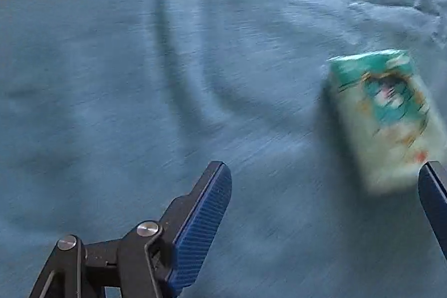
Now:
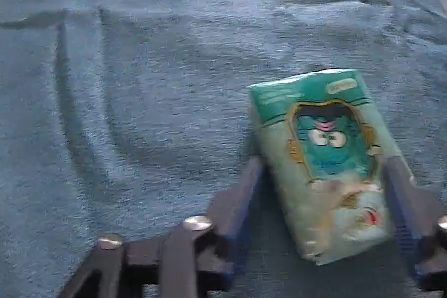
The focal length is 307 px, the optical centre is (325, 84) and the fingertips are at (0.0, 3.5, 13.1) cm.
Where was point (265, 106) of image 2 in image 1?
[342, 74]
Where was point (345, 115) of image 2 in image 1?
[402, 82]
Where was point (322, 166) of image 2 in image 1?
[385, 120]
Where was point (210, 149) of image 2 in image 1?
[295, 105]
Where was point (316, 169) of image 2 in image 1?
[380, 122]
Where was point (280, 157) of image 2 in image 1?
[353, 112]
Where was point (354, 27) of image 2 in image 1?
[410, 30]
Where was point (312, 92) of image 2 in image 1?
[377, 65]
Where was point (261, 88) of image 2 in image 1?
[339, 61]
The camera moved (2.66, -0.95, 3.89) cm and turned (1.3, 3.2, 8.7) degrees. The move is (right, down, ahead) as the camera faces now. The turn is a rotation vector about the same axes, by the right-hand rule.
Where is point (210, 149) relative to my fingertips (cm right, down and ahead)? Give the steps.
In image 1: (295, 105)
Lens distortion: too large to triangulate
Depth ≈ 12.3 cm
Right of the camera ≈ -4.9 cm
Down from the camera ≈ 2.8 cm
From the fingertips = (right, down, depth) - fingertips = (-4.9, 2.8, 12.3) - (0.0, 3.5, 13.1) = (-4.9, -0.7, -0.8) cm
Between the fingers? maybe
